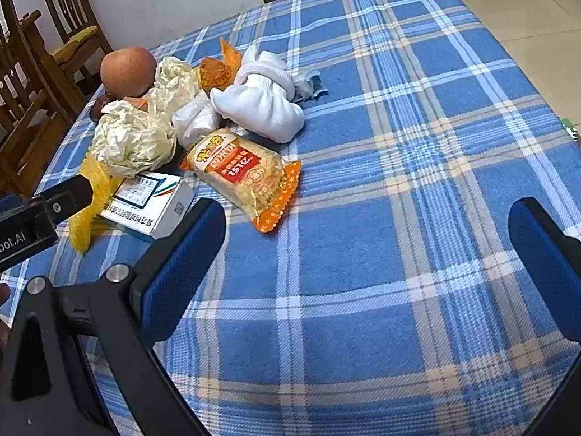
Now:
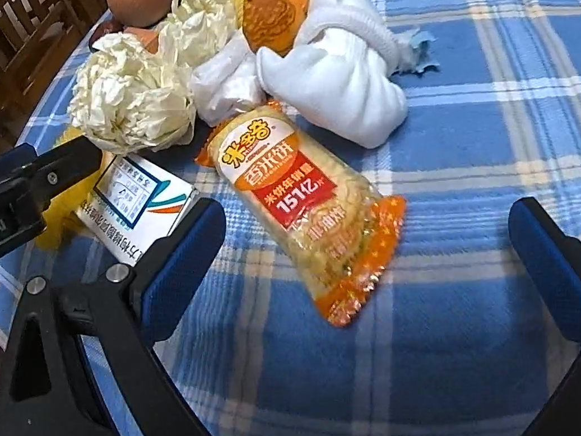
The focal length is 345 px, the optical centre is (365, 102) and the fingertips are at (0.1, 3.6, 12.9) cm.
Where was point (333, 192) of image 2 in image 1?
[258, 161]
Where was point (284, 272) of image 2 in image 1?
[236, 218]
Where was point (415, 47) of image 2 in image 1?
[308, 80]
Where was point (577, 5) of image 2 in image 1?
[437, 30]
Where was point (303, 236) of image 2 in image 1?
[242, 185]
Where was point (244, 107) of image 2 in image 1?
[206, 133]
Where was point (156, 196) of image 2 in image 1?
[157, 188]
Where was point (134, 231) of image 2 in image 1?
[144, 210]
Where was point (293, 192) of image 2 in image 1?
[236, 165]
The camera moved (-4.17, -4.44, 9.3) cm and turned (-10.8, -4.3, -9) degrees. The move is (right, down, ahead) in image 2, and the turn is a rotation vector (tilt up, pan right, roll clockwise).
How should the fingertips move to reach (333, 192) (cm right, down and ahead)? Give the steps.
Match in image 1: (258, 161)
Lens distortion: small
Corrected for the turn = (258, 161) rotated by (10.8, 4.3, 9) degrees = (284, 80)
Parallax in y = 80 - 192 = -112 px
Pixels from centre = 80 - 102 = -22 px
Depth = (focal length × move down - pixels from centre × move ahead) / parallax = (345 × (-4.44) - (-22) × 9.3) / (-112) = (-1531.8 - (-204.6)) / (-112) = -1327.2 / (-112) = 11.8 cm
Right of the camera = (x - centre x) × depth / focal length = (333 - 365) × 11.8 / 345 = -1.1 cm
Down from the camera = (y - centre y) × depth / focal length = (192 - 102) × 11.8 / 345 = 3.1 cm
From the fingertips = (right, down, depth) - fingertips = (-1.1, 3.1, 11.8) - (0.1, 3.6, 12.9) = (-1.2, -0.5, -1.1) cm
Is that point where the fingertips would close? yes
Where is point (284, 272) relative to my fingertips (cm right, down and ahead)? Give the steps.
Match in image 1: (236, 218)
Lens distortion: significant, but it mostly cancels in the depth
Corrected for the turn = (236, 218) rotated by (10.8, 4.3, 9) degrees = (259, 129)
Parallax in y = 129 - 272 = -143 px
Pixels from centre = 129 - 102 = 27 px
Depth = (focal length × move down - pixels from centre × move ahead) / parallax = (345 × (-4.44) - 27 × 9.3) / (-143) = (-1531.8 - 251.1) / (-143) = -1782.9 / (-143) = 12.5 cm
Right of the camera ≈ -3.2 cm
Down from the camera ≈ 6.9 cm
From the fingertips = (right, down, depth) - fingertips = (-3.2, 6.9, 12.5) - (0.1, 3.6, 12.9) = (-3.3, 3.3, -0.4) cm
Is that point where the fingertips would close? no
